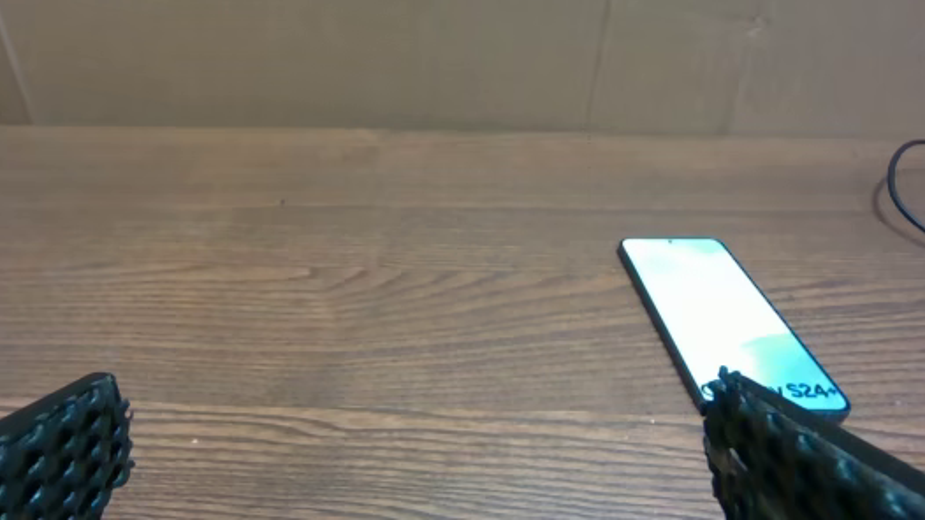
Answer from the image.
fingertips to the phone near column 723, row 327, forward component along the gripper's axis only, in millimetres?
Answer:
I'd say 204 mm.
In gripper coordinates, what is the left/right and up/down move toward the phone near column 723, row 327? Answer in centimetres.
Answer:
Move 19.3 cm to the right and 14.4 cm down.
